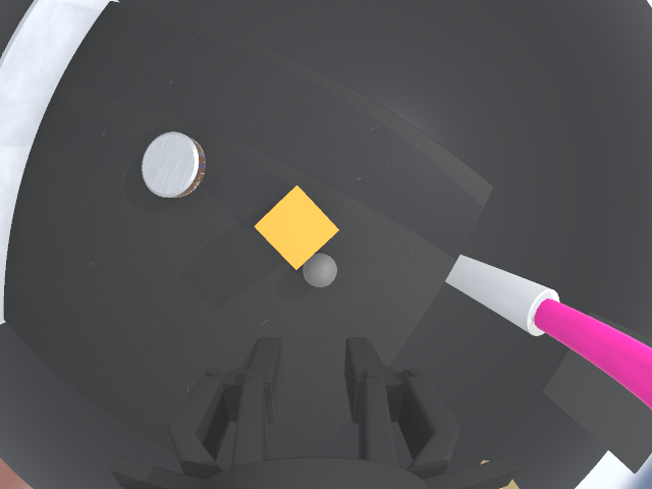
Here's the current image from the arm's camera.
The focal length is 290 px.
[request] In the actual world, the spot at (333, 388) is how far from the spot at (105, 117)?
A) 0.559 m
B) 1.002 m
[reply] A)
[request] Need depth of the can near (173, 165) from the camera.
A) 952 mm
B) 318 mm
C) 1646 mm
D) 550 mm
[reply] B)
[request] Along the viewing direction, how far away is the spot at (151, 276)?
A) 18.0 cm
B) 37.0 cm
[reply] B)
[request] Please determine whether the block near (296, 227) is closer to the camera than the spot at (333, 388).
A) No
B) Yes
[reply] B)
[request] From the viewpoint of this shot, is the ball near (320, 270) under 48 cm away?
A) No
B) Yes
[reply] B)
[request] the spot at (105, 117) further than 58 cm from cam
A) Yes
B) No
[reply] B)
